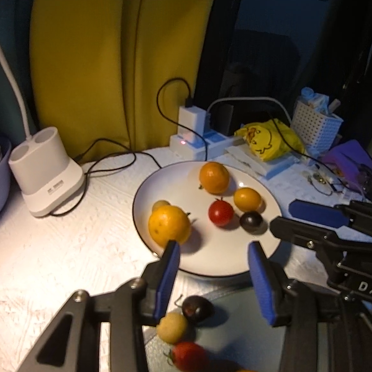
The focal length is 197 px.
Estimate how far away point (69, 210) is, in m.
0.206
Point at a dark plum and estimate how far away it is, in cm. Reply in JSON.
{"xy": [251, 222], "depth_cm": 22.2}
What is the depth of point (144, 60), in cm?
21.9
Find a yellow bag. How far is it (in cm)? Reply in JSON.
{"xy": [268, 141], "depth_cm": 32.4}
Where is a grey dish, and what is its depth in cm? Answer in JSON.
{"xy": [246, 327], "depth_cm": 15.1}
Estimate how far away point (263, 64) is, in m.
0.425
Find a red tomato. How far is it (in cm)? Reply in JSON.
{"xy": [220, 213], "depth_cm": 21.5}
